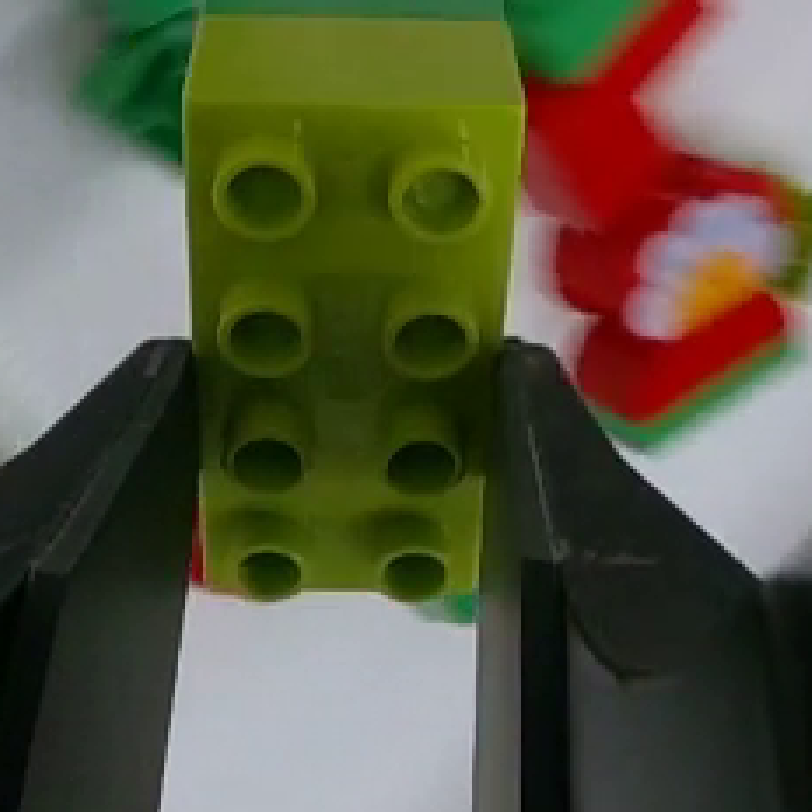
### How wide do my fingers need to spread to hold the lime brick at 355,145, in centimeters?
3.1 centimeters

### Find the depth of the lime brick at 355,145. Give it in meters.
0.127 meters

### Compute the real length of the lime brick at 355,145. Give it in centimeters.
6.3 centimeters

